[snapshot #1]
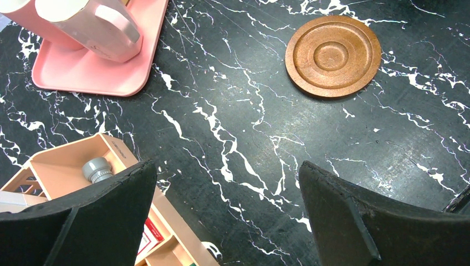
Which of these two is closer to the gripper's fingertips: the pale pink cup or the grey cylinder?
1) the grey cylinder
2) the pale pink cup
1
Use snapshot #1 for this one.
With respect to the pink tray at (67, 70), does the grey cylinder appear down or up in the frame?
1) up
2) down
2
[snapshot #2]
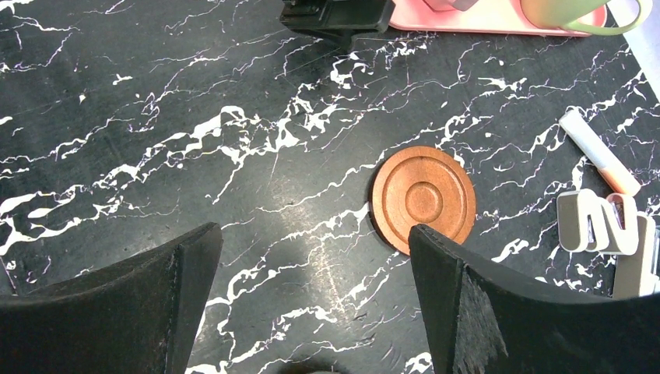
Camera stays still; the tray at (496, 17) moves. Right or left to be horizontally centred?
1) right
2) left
2
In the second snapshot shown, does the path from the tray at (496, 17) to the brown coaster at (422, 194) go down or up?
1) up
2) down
2
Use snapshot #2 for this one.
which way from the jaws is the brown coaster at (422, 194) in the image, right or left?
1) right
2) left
1
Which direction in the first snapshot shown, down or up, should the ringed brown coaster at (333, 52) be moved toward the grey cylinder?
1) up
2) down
2
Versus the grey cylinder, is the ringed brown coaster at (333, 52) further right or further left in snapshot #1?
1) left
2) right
2
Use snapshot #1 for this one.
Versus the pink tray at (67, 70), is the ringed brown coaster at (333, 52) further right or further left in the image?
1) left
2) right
2
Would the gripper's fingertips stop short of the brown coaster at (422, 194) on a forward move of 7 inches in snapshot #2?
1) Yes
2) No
2
